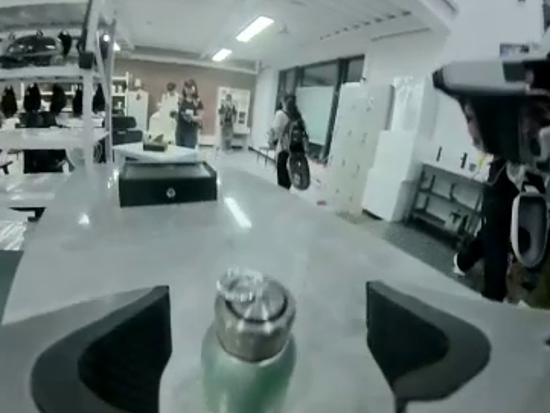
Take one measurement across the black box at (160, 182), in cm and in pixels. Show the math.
Physical size ≈ 23.4 cm
Endpoints: (119, 185), (215, 179)
Apparent size = √((215 − 119)² + (185 − 179)²) = 96 px
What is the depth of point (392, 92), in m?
2.66
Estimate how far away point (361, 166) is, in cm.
313.2
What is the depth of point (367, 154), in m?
3.03
